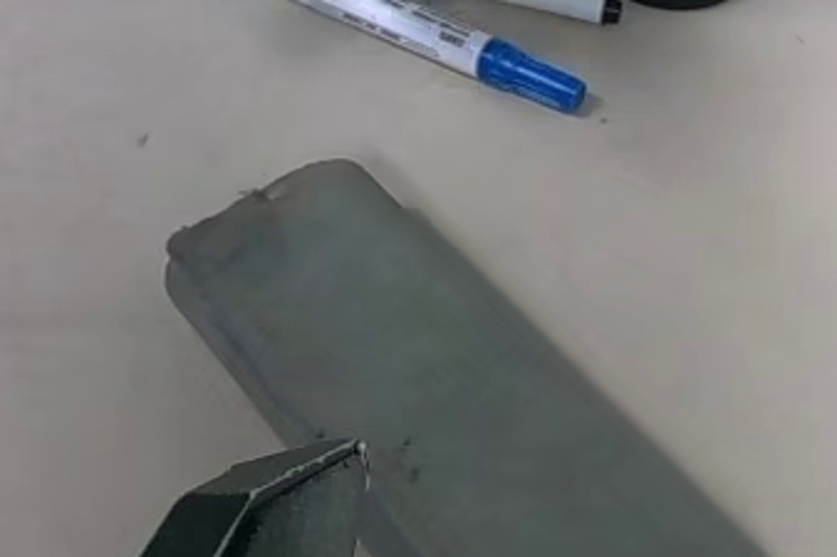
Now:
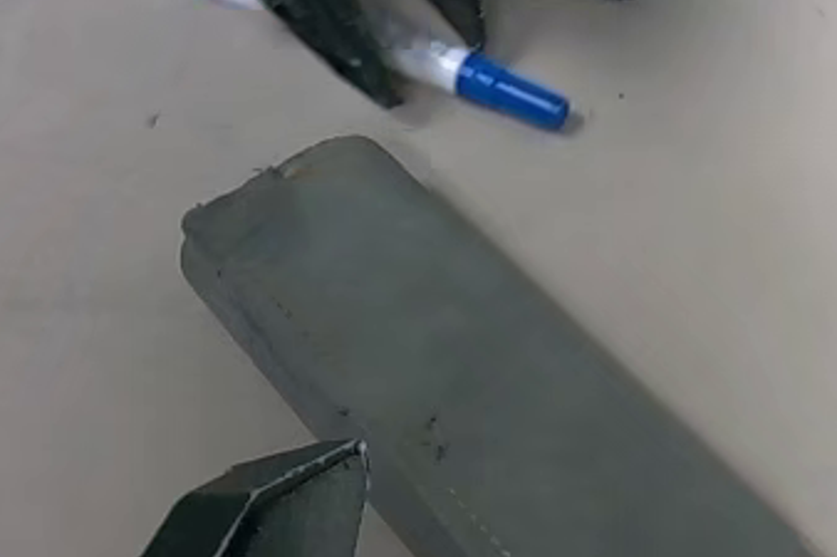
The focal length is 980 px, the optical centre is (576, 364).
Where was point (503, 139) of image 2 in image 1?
[486, 162]
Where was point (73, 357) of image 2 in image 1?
[58, 374]
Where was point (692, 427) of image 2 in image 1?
[665, 449]
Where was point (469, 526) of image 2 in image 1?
[443, 546]
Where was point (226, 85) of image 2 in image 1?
[214, 105]
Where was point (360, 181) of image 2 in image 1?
[343, 205]
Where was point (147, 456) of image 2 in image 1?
[130, 473]
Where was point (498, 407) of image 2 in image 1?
[474, 429]
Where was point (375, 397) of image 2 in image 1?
[353, 418]
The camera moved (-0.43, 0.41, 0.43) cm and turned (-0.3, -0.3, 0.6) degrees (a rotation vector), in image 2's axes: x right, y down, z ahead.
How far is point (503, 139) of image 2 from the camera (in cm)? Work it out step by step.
In image 1: (486, 162)
Lens distortion: small
Corrected for the turn = (486, 162) rotated by (0.3, 0.3, -0.6) degrees = (489, 158)
Disparity in y = 158 − 139 = 19 px
Pixels from centre = 158 − 364 = -206 px
Depth = (focal length × move down − pixels from centre × move ahead) ÷ disparity = (980 × 0.41 − (-206) × 0.43) ÷ 19 = (401.8 − (-88.58)) ÷ 19 = 490.38 ÷ 19 = 25.8 cm
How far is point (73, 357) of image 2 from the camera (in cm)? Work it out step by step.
In image 1: (58, 374)
Lens distortion: small
Corrected for the turn = (58, 374) rotated by (0.3, 0.3, -0.6) degrees = (65, 374)
Disparity in y = 374 − 357 = 17 px
Pixels from centre = 374 − 364 = 10 px
Depth = (focal length × move down − pixels from centre × move ahead) ÷ disparity = (980 × 0.41 − 10 × 0.43) ÷ 17 = (401.8 − 4.3) ÷ 17 = 397.5 ÷ 17 = 23.4 cm
